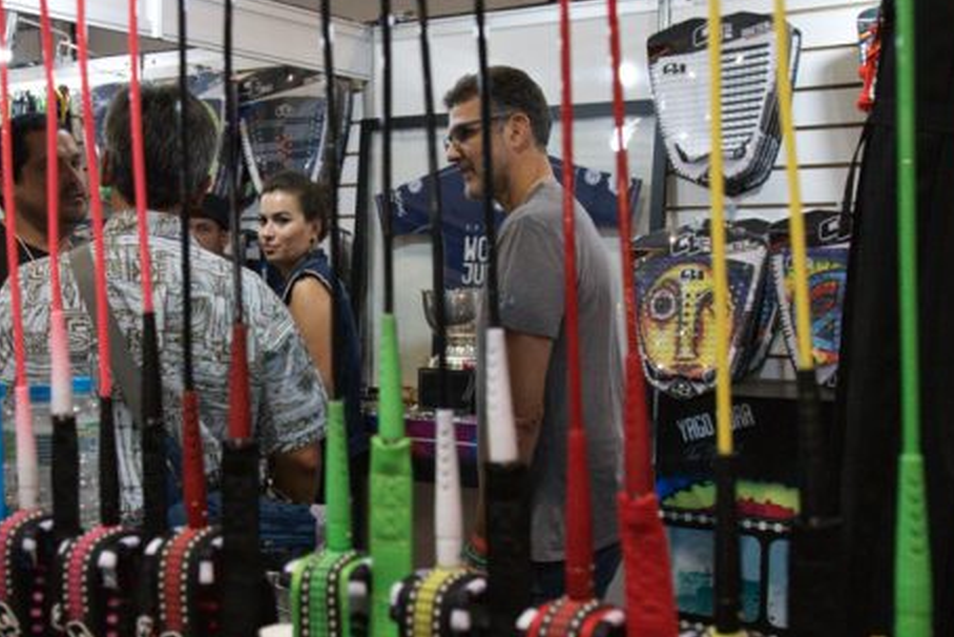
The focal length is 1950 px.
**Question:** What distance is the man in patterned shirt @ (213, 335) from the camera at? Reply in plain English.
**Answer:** It's roughly 3.0 metres from the lens.

